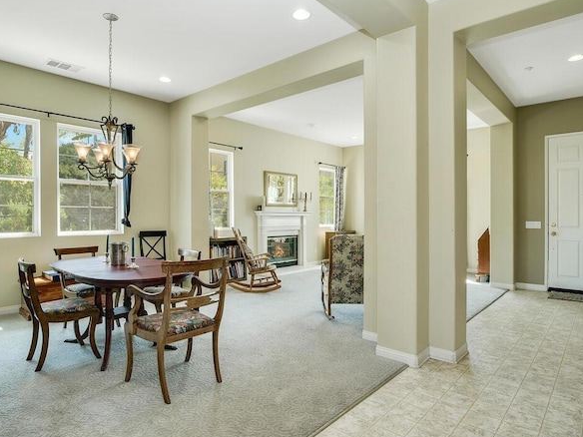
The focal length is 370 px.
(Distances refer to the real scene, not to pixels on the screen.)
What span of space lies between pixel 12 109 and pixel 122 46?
1.66 meters

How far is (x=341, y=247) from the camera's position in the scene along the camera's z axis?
4.07 meters

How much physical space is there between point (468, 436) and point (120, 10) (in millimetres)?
4065

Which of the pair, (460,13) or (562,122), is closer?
(460,13)

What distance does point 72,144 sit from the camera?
4.90 metres

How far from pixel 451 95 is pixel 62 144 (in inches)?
183

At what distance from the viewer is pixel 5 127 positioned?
14.3ft

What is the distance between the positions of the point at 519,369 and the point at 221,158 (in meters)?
5.51

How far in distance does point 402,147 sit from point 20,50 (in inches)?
164

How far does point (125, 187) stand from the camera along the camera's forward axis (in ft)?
17.2

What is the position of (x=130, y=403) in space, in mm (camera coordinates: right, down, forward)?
(-1020, 1169, 2349)

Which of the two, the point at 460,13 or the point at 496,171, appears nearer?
the point at 460,13

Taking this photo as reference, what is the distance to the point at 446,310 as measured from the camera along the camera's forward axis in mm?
3080

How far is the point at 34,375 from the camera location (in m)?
2.73

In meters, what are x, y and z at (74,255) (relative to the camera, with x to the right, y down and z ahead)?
(-2.85, 0.49, 4.82)

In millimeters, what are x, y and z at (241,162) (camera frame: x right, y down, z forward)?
(-965, -1080, 7071)

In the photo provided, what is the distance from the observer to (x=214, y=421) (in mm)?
2150

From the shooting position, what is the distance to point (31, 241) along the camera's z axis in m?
4.50

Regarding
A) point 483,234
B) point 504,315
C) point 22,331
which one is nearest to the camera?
point 22,331

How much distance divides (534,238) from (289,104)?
174 inches

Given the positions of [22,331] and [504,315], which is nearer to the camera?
[22,331]

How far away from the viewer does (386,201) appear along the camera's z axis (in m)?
3.10

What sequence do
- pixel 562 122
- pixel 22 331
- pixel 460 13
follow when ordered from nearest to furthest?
pixel 460 13 < pixel 22 331 < pixel 562 122
